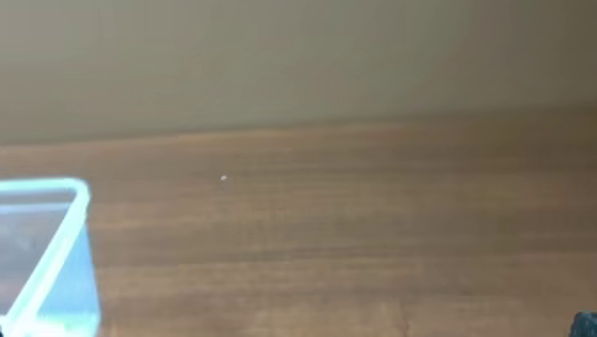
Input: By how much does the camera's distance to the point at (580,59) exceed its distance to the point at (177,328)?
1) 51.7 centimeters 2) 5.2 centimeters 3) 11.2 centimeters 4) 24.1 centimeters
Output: 4) 24.1 centimeters
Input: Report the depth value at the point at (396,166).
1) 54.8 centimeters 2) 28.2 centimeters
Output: 1) 54.8 centimeters
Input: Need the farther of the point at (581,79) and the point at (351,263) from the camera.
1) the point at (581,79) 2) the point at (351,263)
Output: 1) the point at (581,79)
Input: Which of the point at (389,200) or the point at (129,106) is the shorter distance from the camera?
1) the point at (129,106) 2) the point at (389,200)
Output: 2) the point at (389,200)
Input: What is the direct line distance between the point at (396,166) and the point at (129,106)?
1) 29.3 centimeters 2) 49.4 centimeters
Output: 1) 29.3 centimeters
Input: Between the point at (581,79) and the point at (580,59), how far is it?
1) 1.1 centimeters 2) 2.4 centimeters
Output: 2) 2.4 centimeters
